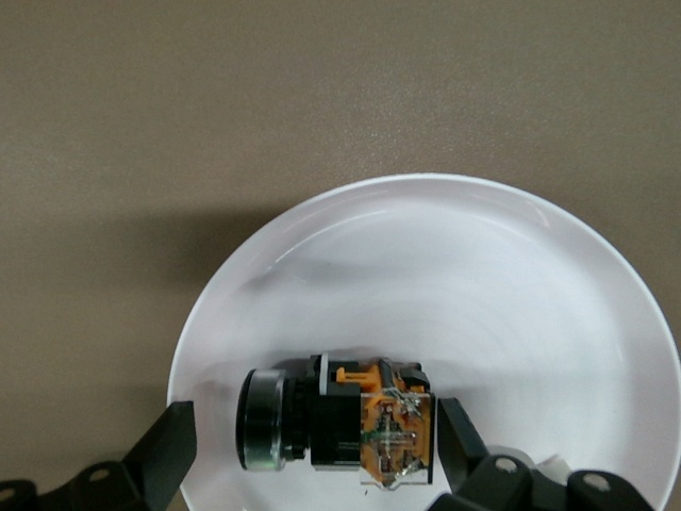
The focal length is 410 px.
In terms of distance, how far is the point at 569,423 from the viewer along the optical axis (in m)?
0.16

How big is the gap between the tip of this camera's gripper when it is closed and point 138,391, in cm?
7.4

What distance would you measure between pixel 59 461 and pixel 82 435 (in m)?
0.02

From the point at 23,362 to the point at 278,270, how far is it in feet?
0.38

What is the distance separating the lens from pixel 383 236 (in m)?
0.15

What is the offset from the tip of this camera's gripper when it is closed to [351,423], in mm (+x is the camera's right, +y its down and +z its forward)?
(14, -4, -27)

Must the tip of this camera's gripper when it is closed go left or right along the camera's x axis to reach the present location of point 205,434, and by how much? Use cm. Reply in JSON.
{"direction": "left", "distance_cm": 4.2}

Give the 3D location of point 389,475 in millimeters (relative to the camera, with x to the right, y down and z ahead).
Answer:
(16, 74, 139)

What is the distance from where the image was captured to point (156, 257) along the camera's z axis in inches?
6.31

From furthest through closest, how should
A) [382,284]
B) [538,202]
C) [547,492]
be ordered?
[382,284], [538,202], [547,492]

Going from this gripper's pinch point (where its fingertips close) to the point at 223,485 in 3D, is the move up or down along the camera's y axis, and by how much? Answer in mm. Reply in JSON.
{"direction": "down", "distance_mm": 31}

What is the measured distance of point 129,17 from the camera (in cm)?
14.7

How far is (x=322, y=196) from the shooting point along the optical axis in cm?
13.8

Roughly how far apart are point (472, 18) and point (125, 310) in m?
0.17

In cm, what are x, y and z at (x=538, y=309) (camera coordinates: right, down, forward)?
(7.3, 1.9, 15.3)

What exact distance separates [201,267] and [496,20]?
14.1 centimetres

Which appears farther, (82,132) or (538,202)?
(82,132)

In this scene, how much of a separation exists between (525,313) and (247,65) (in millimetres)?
137

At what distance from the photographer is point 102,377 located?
168mm

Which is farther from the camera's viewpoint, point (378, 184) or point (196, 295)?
point (196, 295)

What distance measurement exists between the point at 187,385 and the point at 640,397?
16.8 centimetres

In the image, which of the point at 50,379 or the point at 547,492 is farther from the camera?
the point at 50,379

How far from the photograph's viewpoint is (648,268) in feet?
0.51

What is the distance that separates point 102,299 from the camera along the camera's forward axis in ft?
0.54

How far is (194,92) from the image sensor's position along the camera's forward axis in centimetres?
15.0

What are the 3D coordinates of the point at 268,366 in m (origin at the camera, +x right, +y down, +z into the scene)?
(-0.029, 0.043, 0.161)

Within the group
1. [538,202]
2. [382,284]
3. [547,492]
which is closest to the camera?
[547,492]
